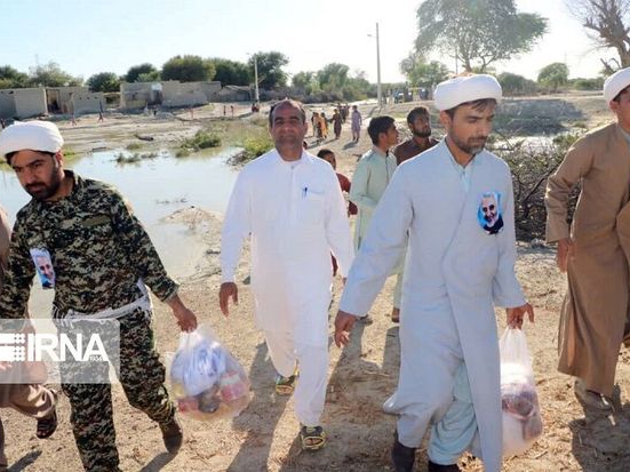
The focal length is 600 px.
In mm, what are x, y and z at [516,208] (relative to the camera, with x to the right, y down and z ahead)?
(2551, -348, 7620)

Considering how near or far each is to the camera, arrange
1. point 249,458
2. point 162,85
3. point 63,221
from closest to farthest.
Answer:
1. point 63,221
2. point 249,458
3. point 162,85

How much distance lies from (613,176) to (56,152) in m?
3.00

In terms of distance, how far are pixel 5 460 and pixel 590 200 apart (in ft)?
12.0

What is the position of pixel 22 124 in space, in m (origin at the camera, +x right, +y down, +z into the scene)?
(-1.32, -0.51, 2.73)

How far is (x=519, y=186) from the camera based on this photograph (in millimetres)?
7733

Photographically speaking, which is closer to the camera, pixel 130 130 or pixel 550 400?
pixel 550 400

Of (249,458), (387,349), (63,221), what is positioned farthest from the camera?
(387,349)

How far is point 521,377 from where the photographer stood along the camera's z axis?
2.95 meters

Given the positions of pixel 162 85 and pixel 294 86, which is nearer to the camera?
pixel 162 85

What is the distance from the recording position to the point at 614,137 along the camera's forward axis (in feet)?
11.4

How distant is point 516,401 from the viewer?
2.88 metres

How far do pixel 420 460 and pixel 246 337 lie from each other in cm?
225

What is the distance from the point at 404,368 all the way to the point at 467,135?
1.11 m

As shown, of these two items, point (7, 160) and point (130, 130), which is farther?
point (130, 130)

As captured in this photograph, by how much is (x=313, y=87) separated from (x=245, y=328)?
71.2 metres

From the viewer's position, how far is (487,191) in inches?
104

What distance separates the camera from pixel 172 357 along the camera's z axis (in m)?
3.19

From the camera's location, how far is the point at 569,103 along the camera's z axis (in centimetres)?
3112

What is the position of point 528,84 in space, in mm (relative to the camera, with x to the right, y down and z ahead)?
(19389, -13790, 54497)

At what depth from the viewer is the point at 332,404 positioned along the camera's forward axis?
12.8 feet

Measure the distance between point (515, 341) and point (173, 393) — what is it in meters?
1.79

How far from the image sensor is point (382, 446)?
335 centimetres
